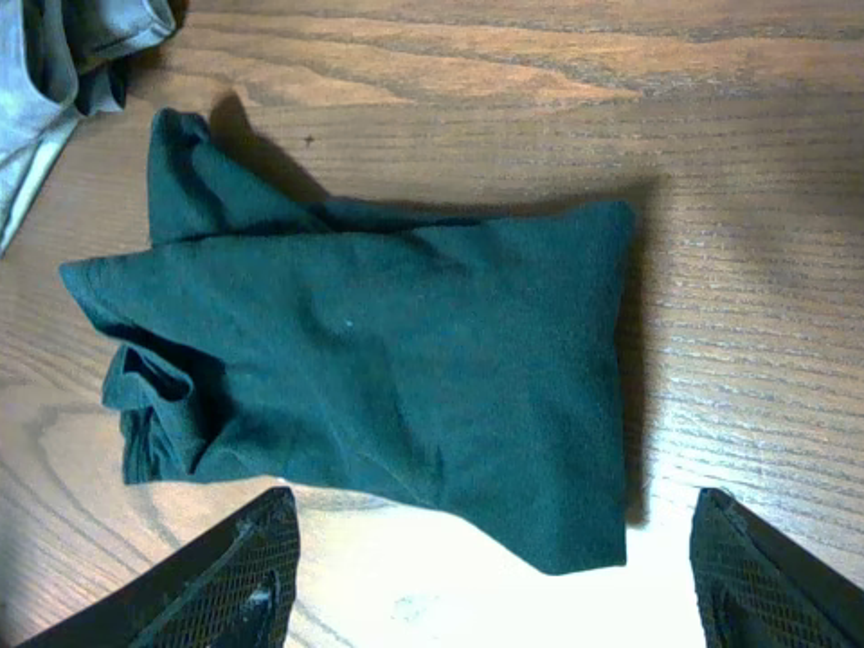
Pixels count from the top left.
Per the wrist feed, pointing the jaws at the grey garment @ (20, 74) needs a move up.
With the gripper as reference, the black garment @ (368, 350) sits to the left.
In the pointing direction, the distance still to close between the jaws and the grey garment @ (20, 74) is 233 millimeters.
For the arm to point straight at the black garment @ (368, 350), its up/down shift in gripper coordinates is 31 millimeters down.
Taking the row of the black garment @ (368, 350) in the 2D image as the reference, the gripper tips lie below it.
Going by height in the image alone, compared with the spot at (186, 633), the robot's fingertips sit higher.
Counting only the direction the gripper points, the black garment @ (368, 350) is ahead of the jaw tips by 125 millimeters.
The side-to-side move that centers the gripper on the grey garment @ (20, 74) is 232 millimeters left.
